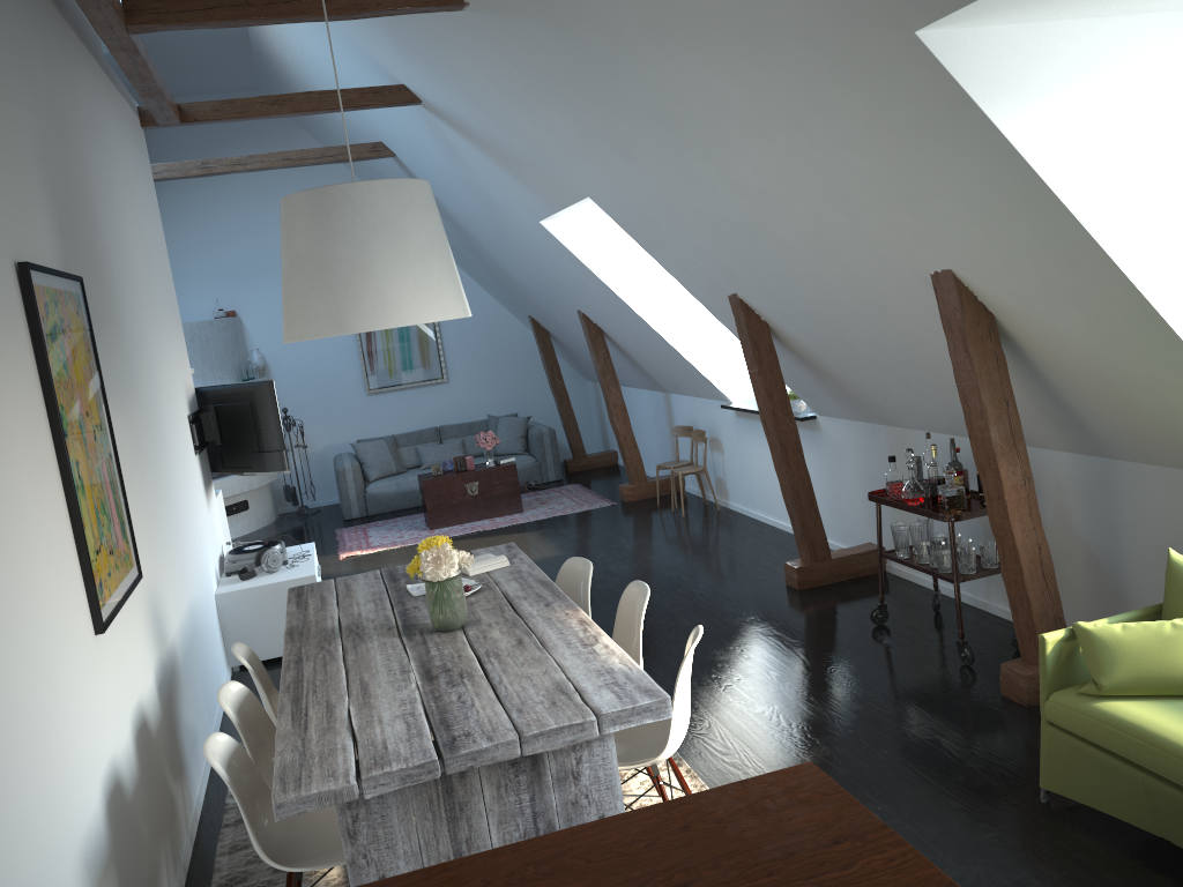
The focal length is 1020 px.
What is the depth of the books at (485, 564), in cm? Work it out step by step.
Opposite edges: (467, 572), (509, 562)
Actual size ~ 20.7 cm
Size in pixels = sqrt((509 - 467)**2 + (572 - 562)**2) = 43 px
Depth = focal length * actual size / size in pixels = 1020 * 20.7 / 43 = 491.0 cm
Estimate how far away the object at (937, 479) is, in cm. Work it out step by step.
Opposite edges: (930, 444), (938, 504)
Actual size ~ 30.2 cm
Size in pixels = sqrt((938 - 930)**2 + (504 - 444)**2) = 61 px
Depth = focal length * actual size / size in pixels = 1020 * 30.2 / 61 = 505.0 cm
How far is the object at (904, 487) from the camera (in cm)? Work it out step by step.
Opposite edges: (884, 489), (926, 493)
Actual size ~ 22.0 cm
Size in pixels = sqrt((926 - 884)**2 + (493 - 489)**2) = 42 px
Depth = focal length * actual size / size in pixels = 1020 * 22.0 / 42 = 534.3 cm
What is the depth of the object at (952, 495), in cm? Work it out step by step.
Opposite edges: (948, 470), (955, 514)
Actual size ~ 21.3 cm
Size in pixels = sqrt((955 - 948)**2 + (514 - 470)**2) = 45 px
Depth = focal length * actual size / size in pixels = 1020 * 21.3 / 45 = 482.8 cm
